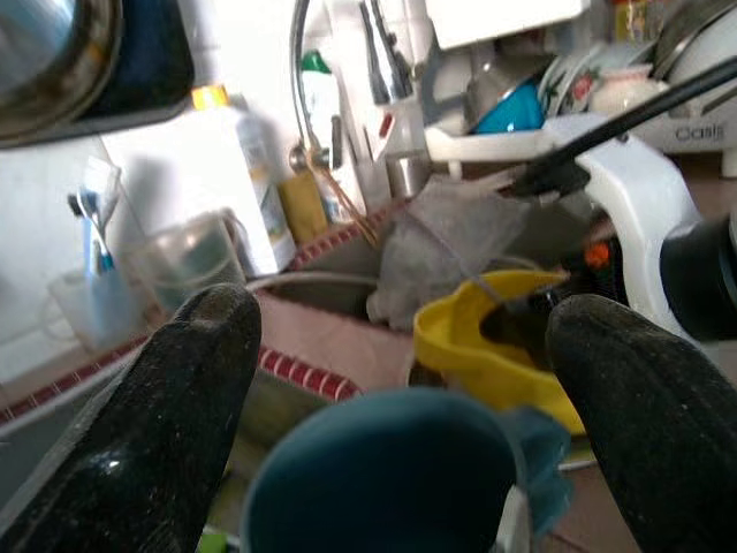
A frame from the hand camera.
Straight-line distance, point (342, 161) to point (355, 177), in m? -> 0.034 meters
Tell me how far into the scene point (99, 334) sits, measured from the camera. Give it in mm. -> 466 millimeters
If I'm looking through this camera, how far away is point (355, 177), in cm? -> 68.6 centimeters
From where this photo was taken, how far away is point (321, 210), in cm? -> 68.7 centimeters
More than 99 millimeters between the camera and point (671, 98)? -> Yep
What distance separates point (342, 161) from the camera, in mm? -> 664 millimeters
